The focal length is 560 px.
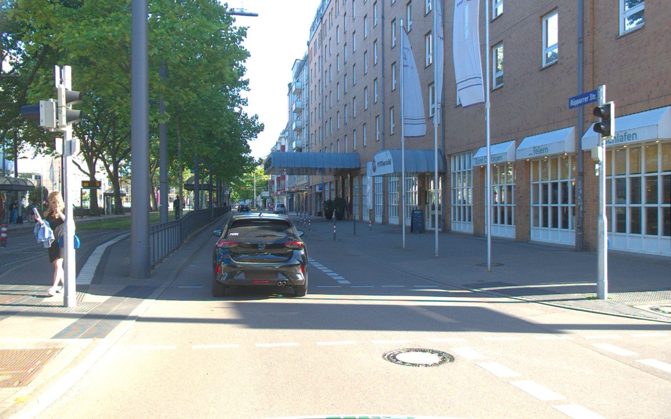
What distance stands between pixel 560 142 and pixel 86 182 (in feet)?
151

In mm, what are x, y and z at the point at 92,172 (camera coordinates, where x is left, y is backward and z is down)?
(25420, -57690, -3250)

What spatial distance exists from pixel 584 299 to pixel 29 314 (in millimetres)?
8702

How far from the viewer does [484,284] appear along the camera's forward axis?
11731 mm

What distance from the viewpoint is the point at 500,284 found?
11.6 meters

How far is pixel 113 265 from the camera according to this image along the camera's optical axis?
13146 millimetres

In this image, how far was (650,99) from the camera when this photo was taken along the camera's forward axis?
14898 mm

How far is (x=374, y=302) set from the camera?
9.46 meters

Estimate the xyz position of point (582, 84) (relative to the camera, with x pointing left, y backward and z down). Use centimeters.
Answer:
(-745, -1743, -358)

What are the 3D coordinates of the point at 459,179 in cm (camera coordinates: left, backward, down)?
(-588, -2801, -125)

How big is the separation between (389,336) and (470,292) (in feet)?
14.7

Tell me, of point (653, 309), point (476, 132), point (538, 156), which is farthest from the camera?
point (476, 132)

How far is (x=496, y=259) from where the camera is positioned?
51.7 ft

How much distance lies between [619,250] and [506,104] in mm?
8181

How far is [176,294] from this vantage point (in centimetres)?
990

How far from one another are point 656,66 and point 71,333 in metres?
14.8

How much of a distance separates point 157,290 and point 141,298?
3.14 feet

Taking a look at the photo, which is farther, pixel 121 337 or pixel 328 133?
pixel 328 133

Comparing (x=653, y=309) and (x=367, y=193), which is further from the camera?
(x=367, y=193)

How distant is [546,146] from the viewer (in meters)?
18.9

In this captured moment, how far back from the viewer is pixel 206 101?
27033 mm

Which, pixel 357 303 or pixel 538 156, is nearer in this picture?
pixel 357 303

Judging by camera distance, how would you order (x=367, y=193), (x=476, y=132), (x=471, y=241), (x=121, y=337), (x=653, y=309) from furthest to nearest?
(x=367, y=193)
(x=476, y=132)
(x=471, y=241)
(x=653, y=309)
(x=121, y=337)
